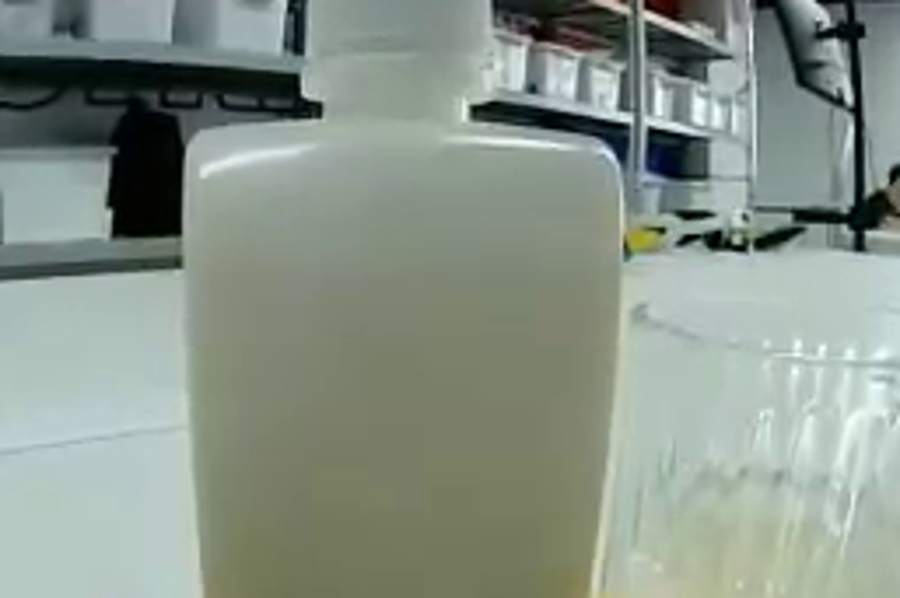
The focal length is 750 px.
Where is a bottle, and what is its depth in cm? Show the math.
Location: (404, 264)
Endpoints: (187, 300), (618, 300)
Span in the image = 618 - 187 = 431 px
Actual span ≈ 5.4 cm
Distance = focal length × actual span / span in the image = 750 × 5.4 / 431 = 9.4 cm
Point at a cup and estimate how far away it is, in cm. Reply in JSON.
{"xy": [800, 438], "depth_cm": 10.6}
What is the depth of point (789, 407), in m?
0.107
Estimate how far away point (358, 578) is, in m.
0.093
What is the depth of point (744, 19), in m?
4.392
